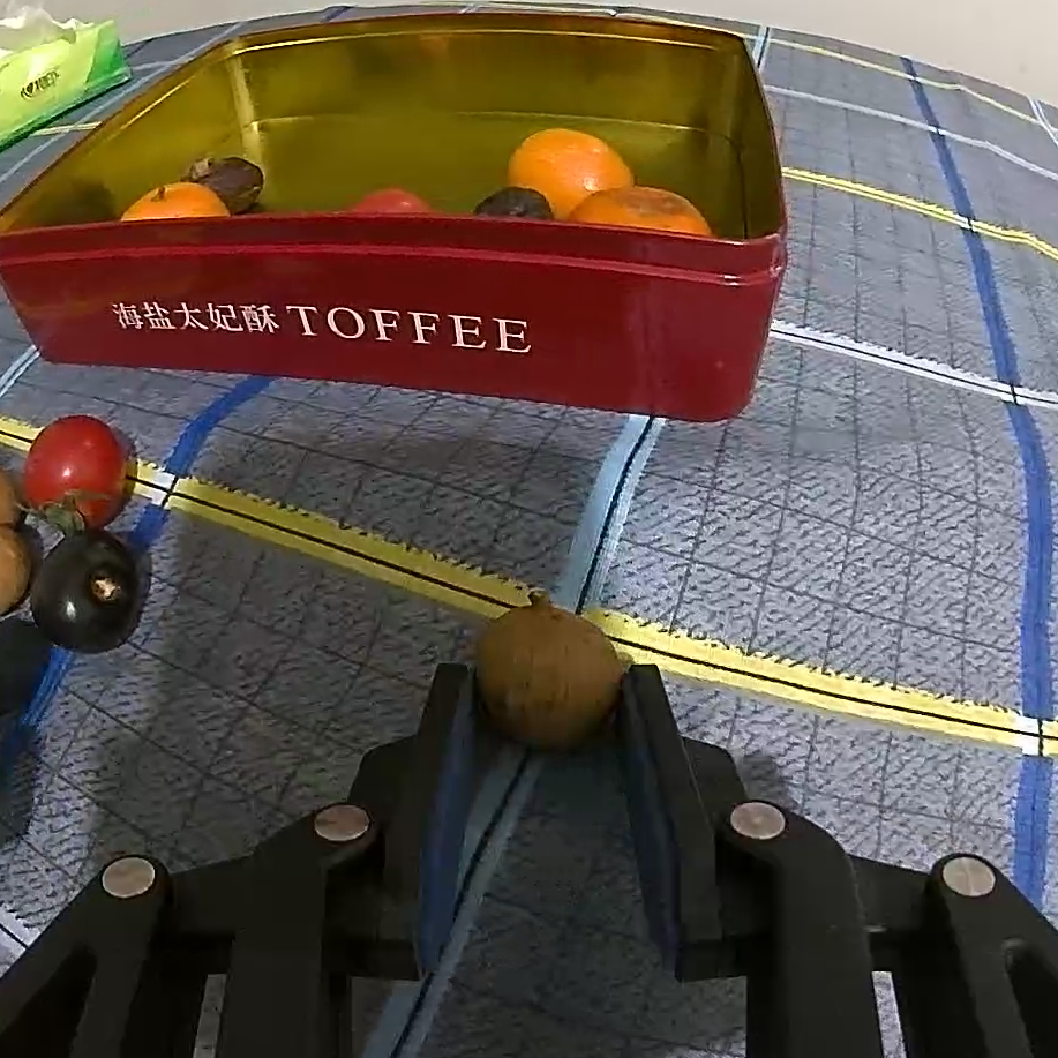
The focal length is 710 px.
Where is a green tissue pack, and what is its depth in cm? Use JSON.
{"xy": [35, 89], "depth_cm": 33.1}
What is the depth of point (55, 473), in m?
0.136
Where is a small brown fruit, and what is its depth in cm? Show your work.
Pixel: (549, 669)
Endpoints: (510, 737), (577, 613)
Size in pixels = √((577 - 510)² + (737 - 613)²) = 141 px
True size ≈ 2.3 cm
Depth = focal length · true size / size in pixels = 710 · 2.3 / 141 = 11.6 cm
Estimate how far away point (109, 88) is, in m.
0.377
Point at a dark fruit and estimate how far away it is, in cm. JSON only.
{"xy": [89, 591], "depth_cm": 12.3}
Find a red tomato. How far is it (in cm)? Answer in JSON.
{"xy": [76, 470], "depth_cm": 13.8}
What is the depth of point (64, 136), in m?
0.333
